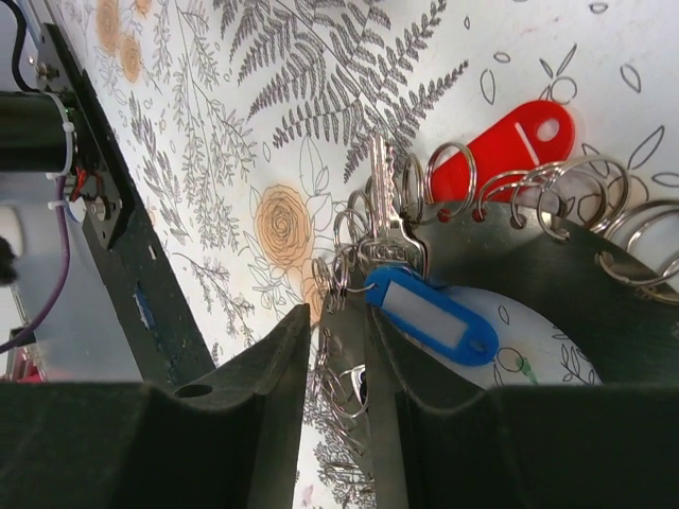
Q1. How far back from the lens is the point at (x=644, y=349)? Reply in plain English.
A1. The depth is 10.2 centimeters.

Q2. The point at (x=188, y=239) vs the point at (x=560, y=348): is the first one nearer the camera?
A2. No

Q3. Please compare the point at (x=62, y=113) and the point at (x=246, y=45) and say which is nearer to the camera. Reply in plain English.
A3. The point at (x=246, y=45) sits closer.

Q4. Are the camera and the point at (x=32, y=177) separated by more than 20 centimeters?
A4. Yes

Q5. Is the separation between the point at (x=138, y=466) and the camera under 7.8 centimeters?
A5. Yes

